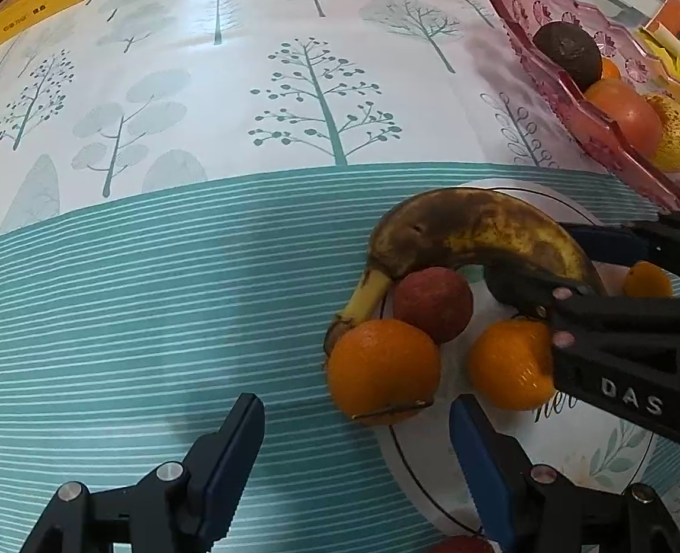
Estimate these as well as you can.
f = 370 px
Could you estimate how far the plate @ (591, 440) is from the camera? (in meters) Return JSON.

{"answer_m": 0.143}

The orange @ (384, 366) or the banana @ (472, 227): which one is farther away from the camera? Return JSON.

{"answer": "banana"}

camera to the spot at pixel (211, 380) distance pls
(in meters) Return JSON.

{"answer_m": 0.138}

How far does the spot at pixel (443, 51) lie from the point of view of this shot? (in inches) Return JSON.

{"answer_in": 9.4}

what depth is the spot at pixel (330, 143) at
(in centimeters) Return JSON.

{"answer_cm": 18.8}

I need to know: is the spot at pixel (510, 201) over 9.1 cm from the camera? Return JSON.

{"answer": true}

